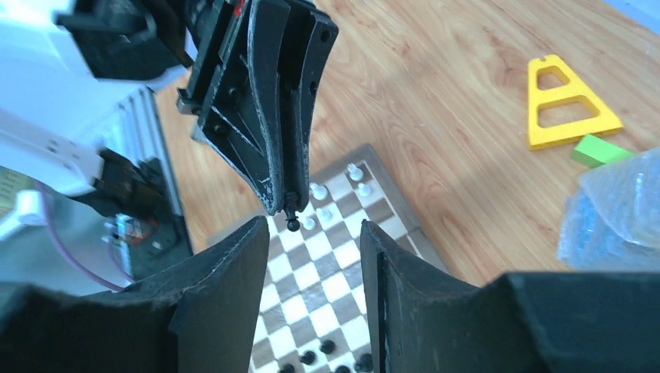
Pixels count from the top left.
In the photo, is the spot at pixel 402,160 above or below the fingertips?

The spot at pixel 402,160 appears above the fingertips in the photo.

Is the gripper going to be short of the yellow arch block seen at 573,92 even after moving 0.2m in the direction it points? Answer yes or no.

yes

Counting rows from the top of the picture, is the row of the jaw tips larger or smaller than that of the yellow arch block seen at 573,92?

The row number is larger for the jaw tips.

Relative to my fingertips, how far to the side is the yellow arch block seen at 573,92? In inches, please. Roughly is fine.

Close to 12in to the right.

